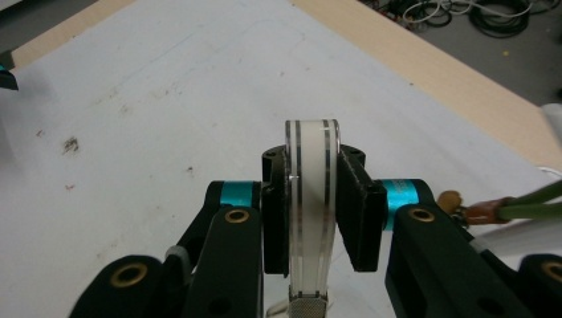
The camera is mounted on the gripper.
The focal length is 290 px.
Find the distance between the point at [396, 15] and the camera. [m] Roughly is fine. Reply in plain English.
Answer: About 1.23 m from the camera.
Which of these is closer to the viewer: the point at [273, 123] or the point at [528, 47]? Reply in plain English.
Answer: The nearer one is the point at [273, 123].
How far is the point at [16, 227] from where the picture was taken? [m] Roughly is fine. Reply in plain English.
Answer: That's 0.30 m.
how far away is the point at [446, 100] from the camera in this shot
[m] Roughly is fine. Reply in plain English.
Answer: Close to 0.33 m.
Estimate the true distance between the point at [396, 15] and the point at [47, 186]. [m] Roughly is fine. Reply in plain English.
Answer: I'd say 1.35 m.
